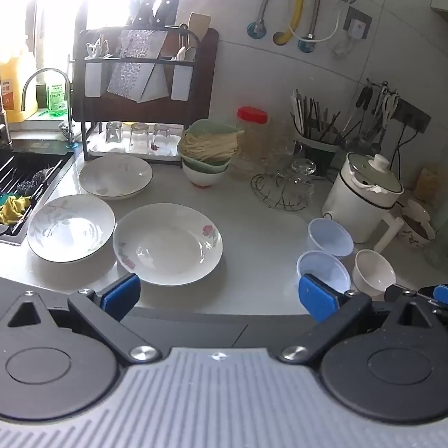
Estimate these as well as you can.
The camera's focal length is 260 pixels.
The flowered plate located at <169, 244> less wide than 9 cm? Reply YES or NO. NO
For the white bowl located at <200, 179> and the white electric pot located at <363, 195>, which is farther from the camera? the white bowl
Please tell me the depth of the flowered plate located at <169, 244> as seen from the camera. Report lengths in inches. 19.3 in
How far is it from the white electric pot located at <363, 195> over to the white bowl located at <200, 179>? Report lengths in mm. 388 mm
